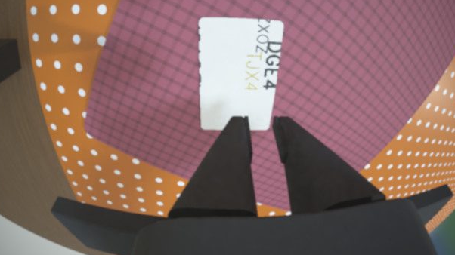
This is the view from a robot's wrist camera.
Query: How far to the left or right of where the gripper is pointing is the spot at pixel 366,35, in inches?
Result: right 3.5 in
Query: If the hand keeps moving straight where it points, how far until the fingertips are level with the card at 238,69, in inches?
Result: 2.4 in
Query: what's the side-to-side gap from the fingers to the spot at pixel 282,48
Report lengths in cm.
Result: right 2.2 cm
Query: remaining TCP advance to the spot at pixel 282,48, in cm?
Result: 6.2 cm
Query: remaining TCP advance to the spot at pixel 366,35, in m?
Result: 0.065 m
